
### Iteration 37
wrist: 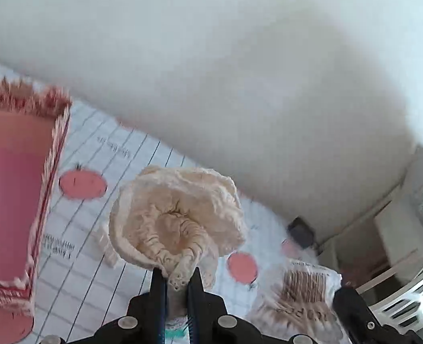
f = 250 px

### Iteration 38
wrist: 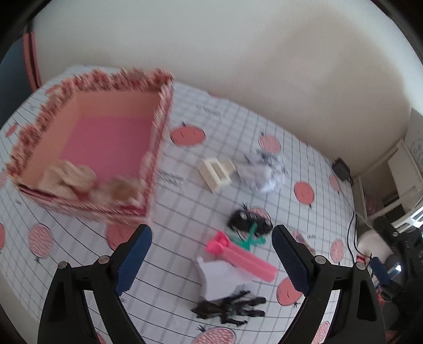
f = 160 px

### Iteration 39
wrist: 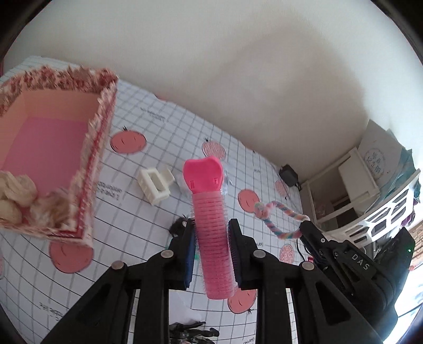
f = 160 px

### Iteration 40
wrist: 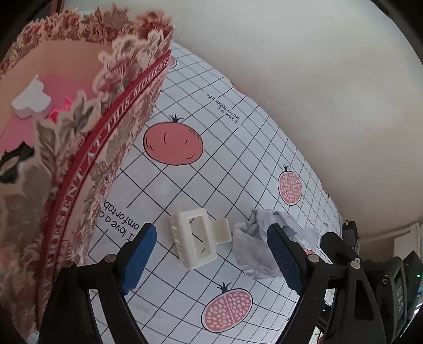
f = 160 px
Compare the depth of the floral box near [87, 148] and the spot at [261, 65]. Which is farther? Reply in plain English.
Of the floral box near [87, 148] and the spot at [261, 65], the camera is farther from the spot at [261, 65].
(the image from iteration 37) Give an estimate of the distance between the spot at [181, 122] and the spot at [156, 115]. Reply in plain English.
Measured in 3D, the distance from the spot at [181, 122] to the spot at [156, 115] is 57 millimetres.
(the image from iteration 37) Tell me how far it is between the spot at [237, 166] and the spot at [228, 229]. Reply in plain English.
The distance of the spot at [237, 166] from the spot at [228, 229] is about 445 millimetres.
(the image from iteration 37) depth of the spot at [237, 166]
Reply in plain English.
The spot at [237, 166] lies at roughly 570 millimetres from the camera.
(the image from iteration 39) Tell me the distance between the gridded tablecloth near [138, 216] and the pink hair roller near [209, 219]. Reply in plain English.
The distance from the gridded tablecloth near [138, 216] to the pink hair roller near [209, 219] is 154 millimetres.
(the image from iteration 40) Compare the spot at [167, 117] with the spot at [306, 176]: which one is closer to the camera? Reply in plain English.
The spot at [167, 117] and the spot at [306, 176] differ in depth, and the closer of them is the spot at [167, 117].
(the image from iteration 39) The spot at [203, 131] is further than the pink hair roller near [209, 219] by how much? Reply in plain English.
Along the optical axis, the spot at [203, 131] lies beyond the pink hair roller near [209, 219] by 281 millimetres.
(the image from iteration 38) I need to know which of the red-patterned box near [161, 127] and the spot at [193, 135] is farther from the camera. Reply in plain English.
Of the red-patterned box near [161, 127] and the spot at [193, 135], the camera is farther from the spot at [193, 135].
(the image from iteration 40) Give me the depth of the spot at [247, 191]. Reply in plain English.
The depth of the spot at [247, 191] is 214 millimetres.
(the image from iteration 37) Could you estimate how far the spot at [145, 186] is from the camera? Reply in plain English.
Relative to the camera, the spot at [145, 186] sits at a depth of 125 millimetres.
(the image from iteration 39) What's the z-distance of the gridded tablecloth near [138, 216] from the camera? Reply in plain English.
The camera is separated from the gridded tablecloth near [138, 216] by 219 millimetres.
